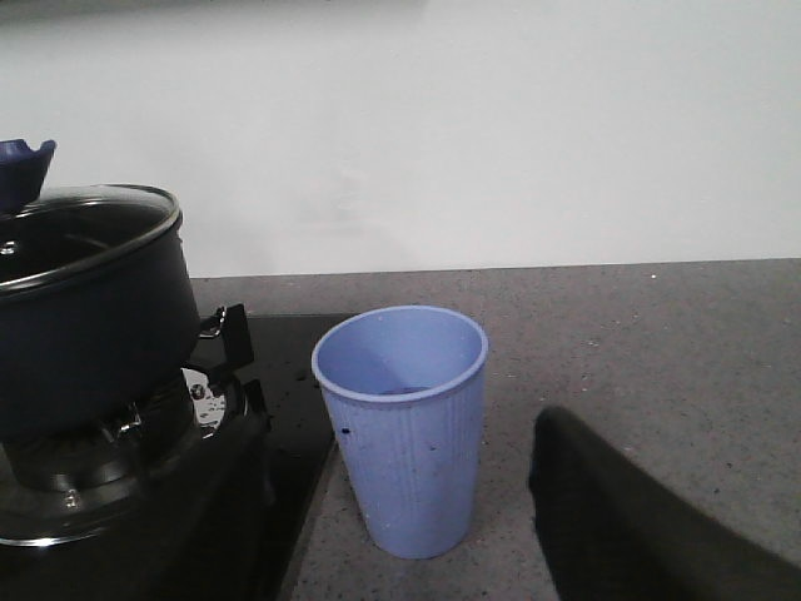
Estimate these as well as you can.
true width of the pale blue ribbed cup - 3 in
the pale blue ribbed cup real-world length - 5 in
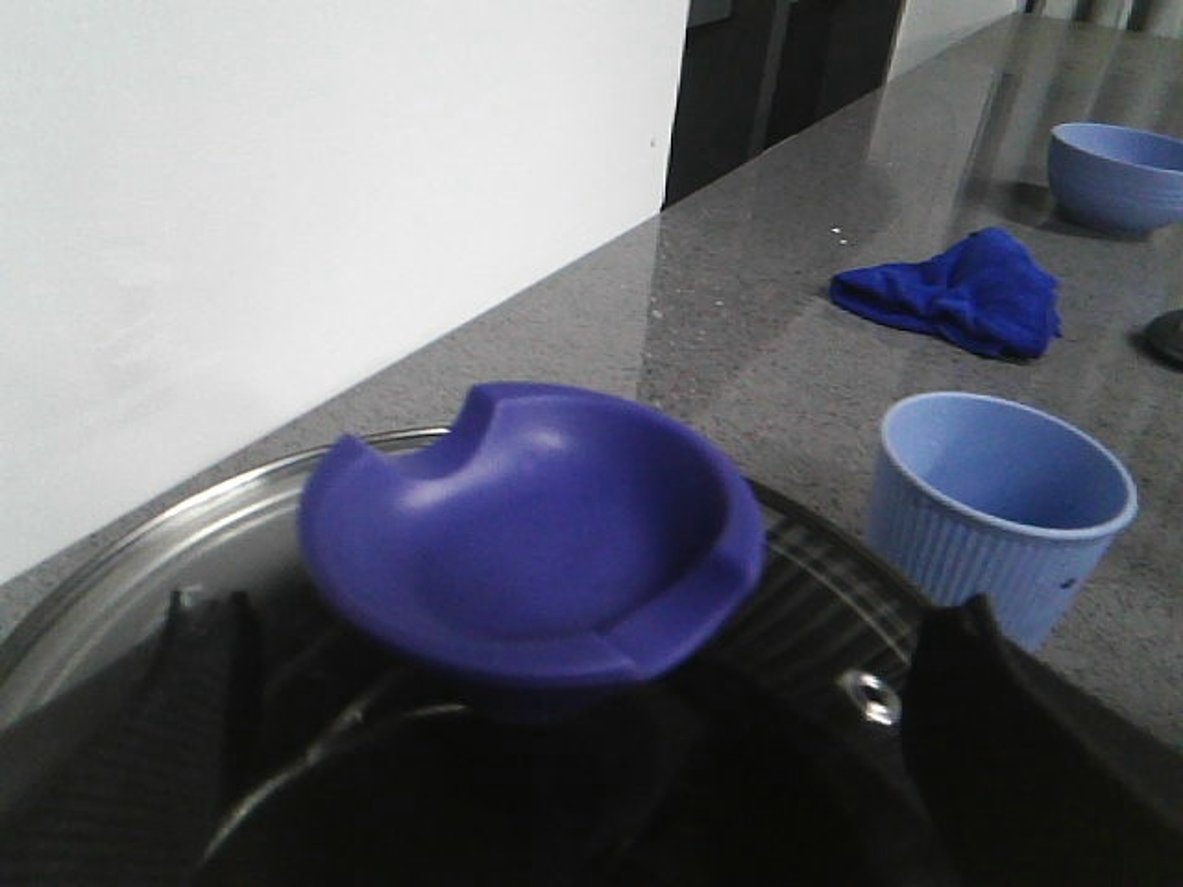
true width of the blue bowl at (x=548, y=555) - 2 in
